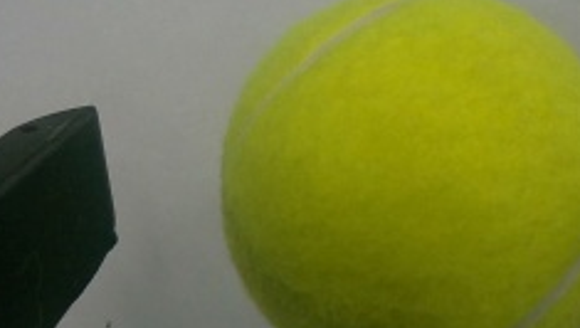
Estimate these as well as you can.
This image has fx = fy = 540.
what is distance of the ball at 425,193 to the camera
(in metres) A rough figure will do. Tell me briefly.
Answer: The camera is separated from the ball at 425,193 by 0.06 metres.
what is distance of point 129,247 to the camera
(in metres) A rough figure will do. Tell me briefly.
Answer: The camera is separated from point 129,247 by 0.14 metres.
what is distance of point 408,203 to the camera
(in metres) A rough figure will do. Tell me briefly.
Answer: The camera is separated from point 408,203 by 0.06 metres.
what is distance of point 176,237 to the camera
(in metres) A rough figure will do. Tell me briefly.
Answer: The camera is separated from point 176,237 by 0.14 metres.
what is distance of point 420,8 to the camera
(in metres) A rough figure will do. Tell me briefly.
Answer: The camera is separated from point 420,8 by 0.07 metres.
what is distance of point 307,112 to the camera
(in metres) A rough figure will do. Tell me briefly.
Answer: The camera is separated from point 307,112 by 0.07 metres.
